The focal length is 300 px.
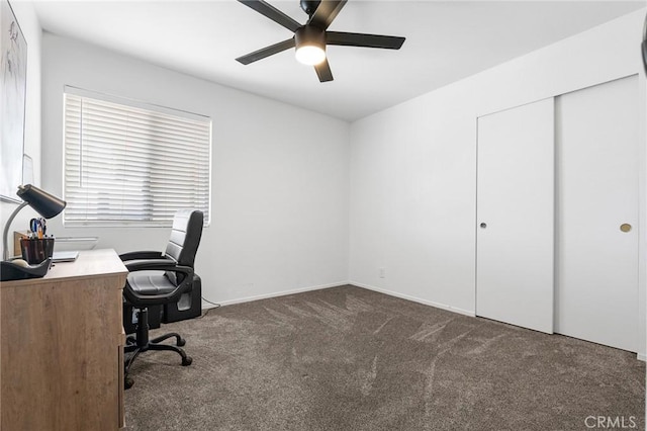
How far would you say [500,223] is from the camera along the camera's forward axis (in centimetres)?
304

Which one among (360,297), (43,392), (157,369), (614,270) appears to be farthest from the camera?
(360,297)

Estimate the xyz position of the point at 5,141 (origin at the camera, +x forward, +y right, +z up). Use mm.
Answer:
(1443, -1513, 354)

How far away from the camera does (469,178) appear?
3.31 meters

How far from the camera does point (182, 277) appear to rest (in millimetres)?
2066

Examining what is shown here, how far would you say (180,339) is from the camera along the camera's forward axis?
2.37 m

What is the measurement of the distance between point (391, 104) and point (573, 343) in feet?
10.5

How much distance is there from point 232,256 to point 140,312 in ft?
5.00

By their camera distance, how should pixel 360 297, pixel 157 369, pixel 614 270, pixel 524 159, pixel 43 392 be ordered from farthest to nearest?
pixel 360 297 → pixel 524 159 → pixel 614 270 → pixel 157 369 → pixel 43 392

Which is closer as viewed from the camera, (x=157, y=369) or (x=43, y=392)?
(x=43, y=392)

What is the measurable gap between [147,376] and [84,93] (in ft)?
8.17

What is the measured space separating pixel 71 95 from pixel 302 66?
2103 millimetres

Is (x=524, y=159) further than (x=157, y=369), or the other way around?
(x=524, y=159)

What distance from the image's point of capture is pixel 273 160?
156 inches

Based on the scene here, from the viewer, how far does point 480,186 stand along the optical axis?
126 inches

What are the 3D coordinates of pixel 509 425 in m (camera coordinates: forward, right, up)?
(1.50, 0.92, -1.04)

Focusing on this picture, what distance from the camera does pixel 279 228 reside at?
4027mm

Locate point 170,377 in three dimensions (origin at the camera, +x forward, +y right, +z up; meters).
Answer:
(1.92, -0.97, -1.02)

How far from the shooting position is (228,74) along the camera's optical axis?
3.24m

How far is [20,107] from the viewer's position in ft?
5.72

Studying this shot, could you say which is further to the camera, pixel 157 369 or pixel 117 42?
pixel 117 42

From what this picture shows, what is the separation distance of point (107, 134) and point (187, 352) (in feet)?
7.02

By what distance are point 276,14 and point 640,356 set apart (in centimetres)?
344
